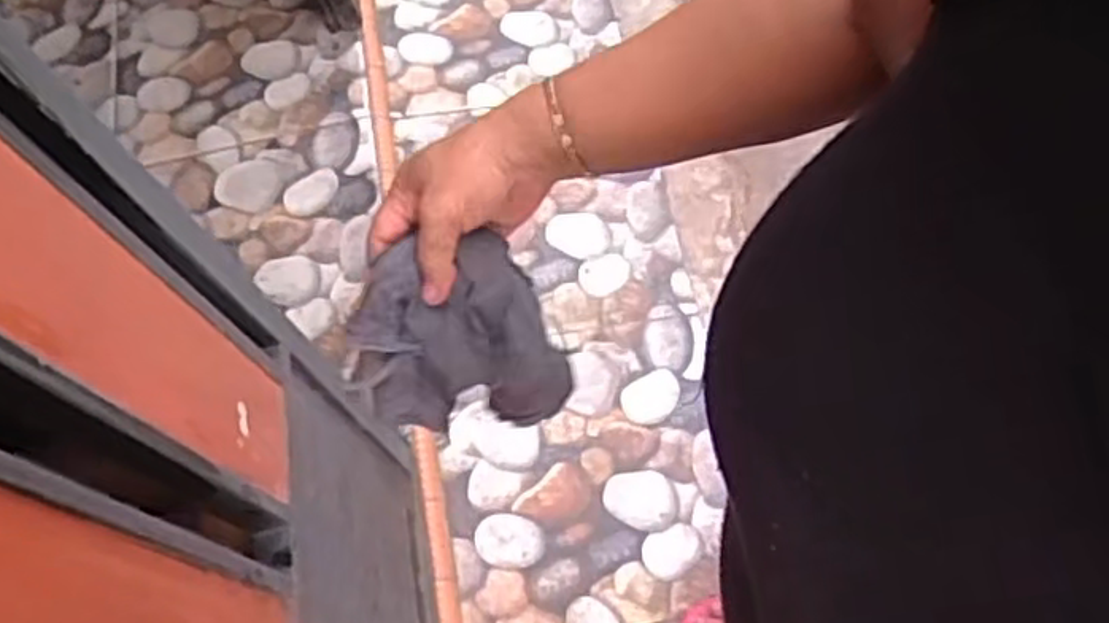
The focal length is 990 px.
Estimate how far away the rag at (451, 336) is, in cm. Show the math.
Edges: (351, 362), (570, 363)
Actual size ≈ 12.9 cm
Apparent size = sqrt((570 - 351)^2 + (363 - 362)^2) = 219 px
Distance = focal length * actual size / apparent size = 990 * 12.9 / 219 = 58.3 cm
